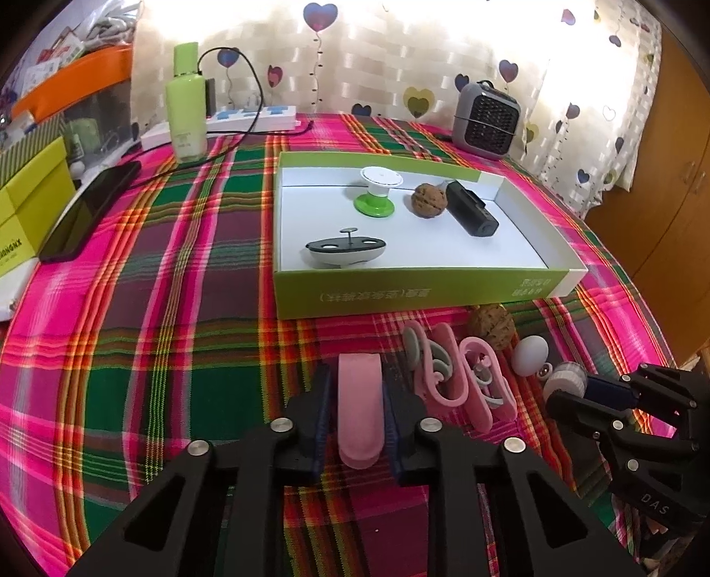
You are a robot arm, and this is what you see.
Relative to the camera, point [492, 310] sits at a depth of 139 mm.
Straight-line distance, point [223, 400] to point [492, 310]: 146 mm.
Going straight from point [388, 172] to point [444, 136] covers 341 mm.
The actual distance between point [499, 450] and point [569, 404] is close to 86 mm.
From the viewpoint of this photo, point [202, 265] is 160 mm away.
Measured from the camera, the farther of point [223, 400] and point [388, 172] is point [388, 172].
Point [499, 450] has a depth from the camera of 63 mm.
